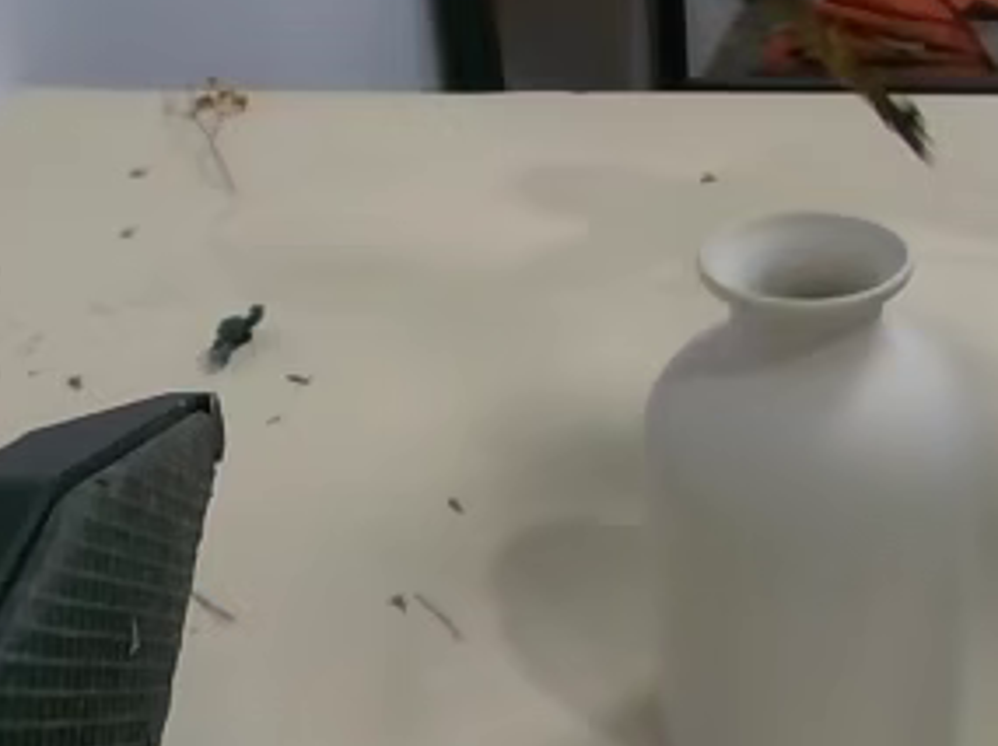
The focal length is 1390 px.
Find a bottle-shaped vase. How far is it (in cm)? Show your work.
Position in the image: (800, 534)
Opposite edges: (653, 521), (975, 521)
Apparent span = 975 - 653 = 322 px
Real span ≈ 7.0 cm
Distance = focal length * real span / apparent span = 1390 * 7.0 / 322 = 30.2 cm
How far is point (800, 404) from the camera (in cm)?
28.0
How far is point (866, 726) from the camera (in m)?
0.306
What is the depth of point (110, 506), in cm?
8.1
